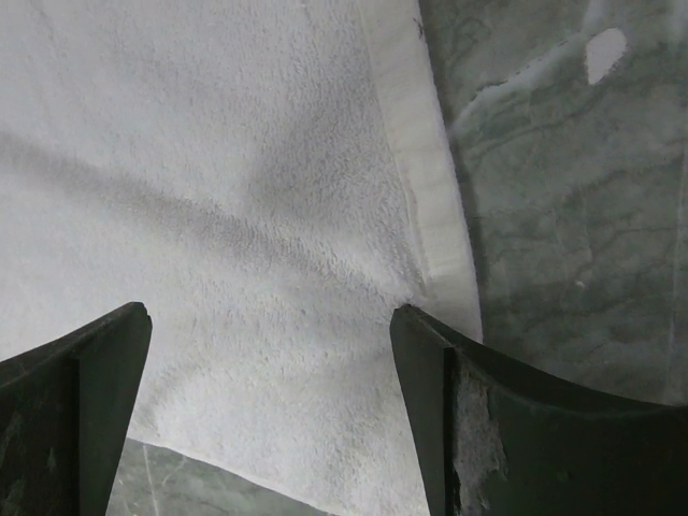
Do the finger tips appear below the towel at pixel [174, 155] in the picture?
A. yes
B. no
A
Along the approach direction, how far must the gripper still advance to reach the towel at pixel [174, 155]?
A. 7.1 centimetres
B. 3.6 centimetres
A
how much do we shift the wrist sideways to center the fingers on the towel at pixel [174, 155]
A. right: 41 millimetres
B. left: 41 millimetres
B
